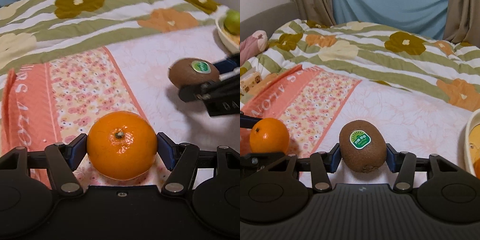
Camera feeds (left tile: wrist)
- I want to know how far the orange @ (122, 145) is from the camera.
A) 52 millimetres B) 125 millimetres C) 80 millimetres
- B)
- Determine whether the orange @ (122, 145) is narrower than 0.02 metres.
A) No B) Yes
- A)
